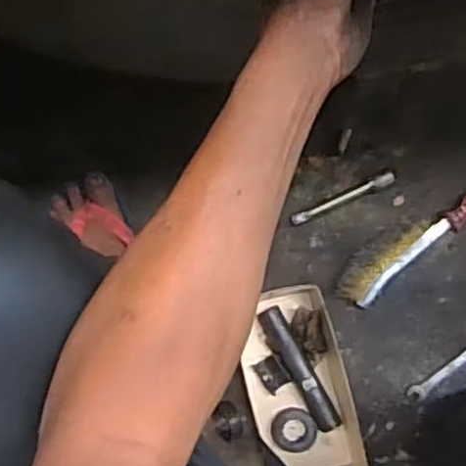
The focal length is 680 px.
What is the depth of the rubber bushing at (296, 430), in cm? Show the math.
Endpoints: (270, 430), (317, 430)
Physical size ≈ 5.6 cm
Apparent size = 317 - 270 = 47 px
Depth = focal length * physical size / apparent size = 680 * 5.6 / 47 = 81.0 cm
